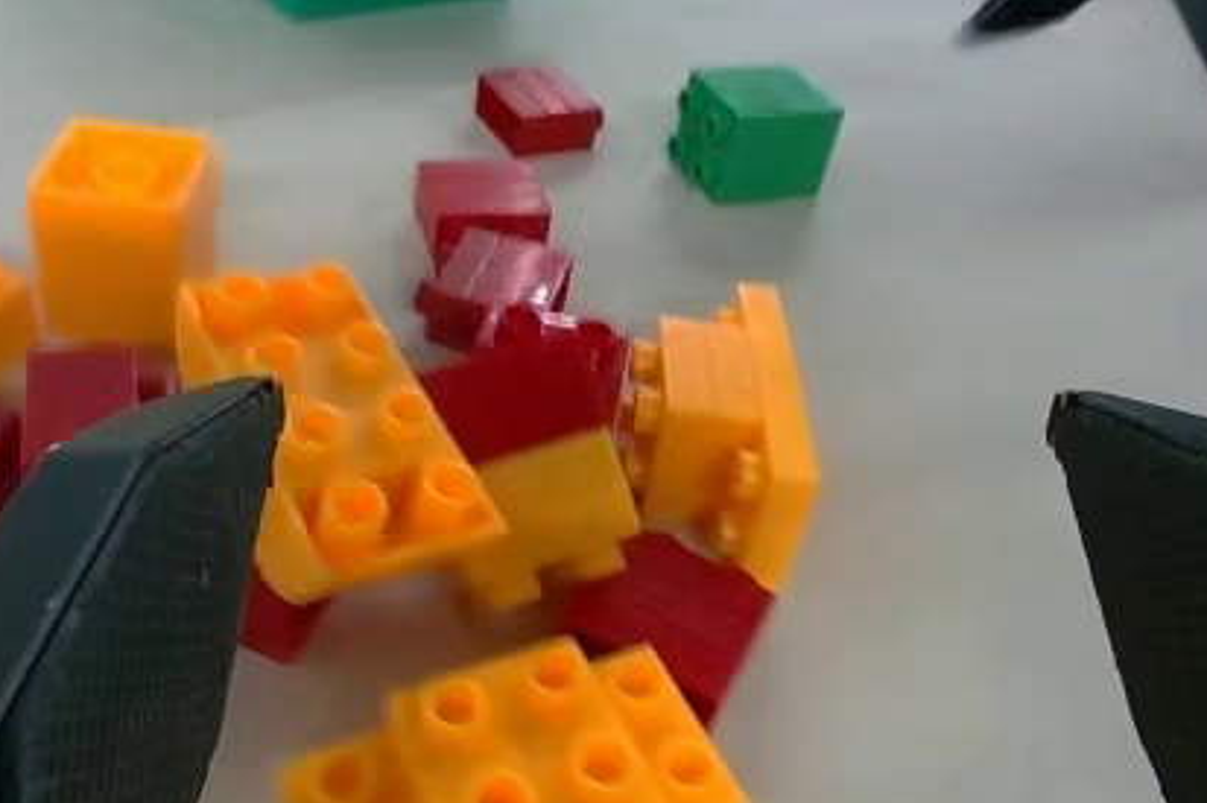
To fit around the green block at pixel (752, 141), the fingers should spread 47 mm.
